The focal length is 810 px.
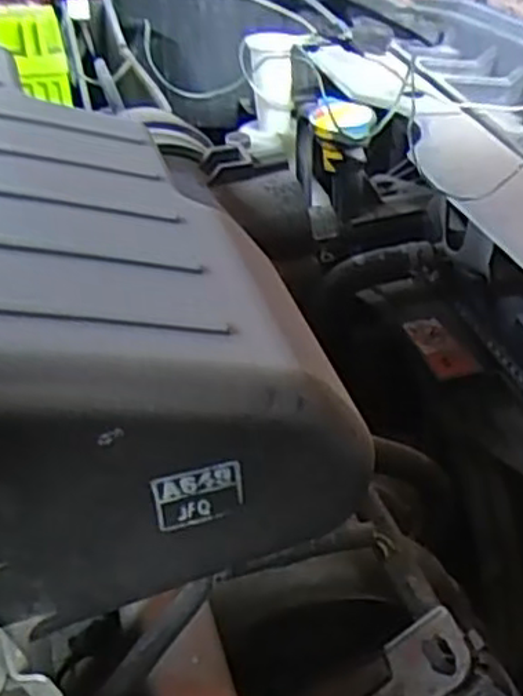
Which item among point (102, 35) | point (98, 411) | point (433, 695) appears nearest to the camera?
point (98, 411)

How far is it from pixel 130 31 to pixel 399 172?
0.299 meters

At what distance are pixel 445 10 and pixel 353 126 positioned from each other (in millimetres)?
306

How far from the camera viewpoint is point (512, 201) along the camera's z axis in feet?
1.485

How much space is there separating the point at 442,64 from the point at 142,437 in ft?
1.927

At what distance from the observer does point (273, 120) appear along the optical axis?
0.670 meters

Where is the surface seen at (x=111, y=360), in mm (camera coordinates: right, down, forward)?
(-33, 3, 186)

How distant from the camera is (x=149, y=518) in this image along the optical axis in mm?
201

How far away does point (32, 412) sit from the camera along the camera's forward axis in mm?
174

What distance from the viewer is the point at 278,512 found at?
0.700ft

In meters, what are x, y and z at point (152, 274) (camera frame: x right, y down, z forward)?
(-0.028, -0.019, 0.218)

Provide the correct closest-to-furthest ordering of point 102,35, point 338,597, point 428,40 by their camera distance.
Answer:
point 338,597, point 102,35, point 428,40

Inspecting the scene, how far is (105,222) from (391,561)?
5.91 inches

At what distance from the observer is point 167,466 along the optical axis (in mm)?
193

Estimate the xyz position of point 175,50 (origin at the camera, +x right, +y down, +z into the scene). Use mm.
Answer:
(-78, -279, 805)

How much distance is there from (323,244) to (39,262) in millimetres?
374

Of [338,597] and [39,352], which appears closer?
[39,352]

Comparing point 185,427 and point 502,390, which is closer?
point 185,427

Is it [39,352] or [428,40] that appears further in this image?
[428,40]

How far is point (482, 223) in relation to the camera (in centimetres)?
43.6

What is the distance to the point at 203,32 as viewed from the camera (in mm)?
796

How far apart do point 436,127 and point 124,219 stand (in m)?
0.359

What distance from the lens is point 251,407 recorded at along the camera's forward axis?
19.2cm
